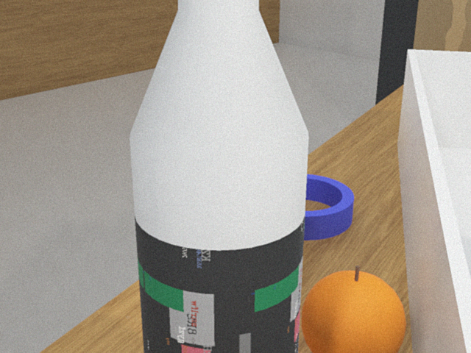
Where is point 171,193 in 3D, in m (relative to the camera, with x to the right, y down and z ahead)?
(-0.025, 0.006, 0.244)

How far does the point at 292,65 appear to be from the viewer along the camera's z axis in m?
4.32

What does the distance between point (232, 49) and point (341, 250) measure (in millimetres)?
346

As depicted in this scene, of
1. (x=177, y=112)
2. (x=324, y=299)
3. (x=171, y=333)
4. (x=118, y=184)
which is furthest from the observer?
(x=118, y=184)

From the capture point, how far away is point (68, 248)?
78.52 inches

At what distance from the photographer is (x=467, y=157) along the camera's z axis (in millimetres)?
747

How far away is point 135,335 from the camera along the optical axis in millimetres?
440

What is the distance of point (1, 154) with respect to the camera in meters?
2.76

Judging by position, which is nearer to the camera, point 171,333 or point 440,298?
point 171,333

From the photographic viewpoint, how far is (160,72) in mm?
248

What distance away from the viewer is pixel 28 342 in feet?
5.14

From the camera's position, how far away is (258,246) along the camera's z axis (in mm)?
252

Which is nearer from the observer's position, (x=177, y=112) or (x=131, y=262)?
(x=177, y=112)

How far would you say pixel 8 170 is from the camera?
2.59m

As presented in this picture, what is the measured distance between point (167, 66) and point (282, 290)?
106 mm

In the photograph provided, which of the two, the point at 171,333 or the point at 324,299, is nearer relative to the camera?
the point at 171,333

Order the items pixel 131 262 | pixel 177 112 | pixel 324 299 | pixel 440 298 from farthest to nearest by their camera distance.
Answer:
pixel 131 262, pixel 324 299, pixel 440 298, pixel 177 112

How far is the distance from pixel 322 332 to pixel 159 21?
3982 millimetres

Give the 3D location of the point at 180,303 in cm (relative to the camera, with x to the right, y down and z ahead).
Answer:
(-2.3, 5.3, 26.3)

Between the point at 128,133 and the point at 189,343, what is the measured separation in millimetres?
2806

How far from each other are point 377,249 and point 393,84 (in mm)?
2364

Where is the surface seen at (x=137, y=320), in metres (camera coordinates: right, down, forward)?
(-0.070, 0.104, 0.456)

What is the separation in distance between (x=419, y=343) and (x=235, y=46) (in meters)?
0.24
